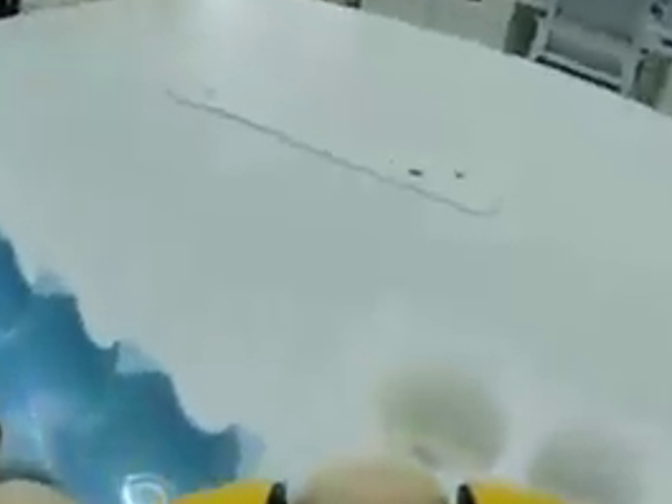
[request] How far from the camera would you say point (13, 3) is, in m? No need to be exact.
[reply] Around 1.86 m.
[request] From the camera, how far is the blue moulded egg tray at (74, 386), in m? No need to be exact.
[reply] About 0.16 m.
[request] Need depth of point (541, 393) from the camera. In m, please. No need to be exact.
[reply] Estimated at 0.17 m.
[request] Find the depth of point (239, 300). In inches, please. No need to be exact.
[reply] Estimated at 9 in.
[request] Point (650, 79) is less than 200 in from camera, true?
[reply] Yes
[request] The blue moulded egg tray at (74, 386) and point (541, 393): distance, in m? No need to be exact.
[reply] They're about 0.16 m apart.
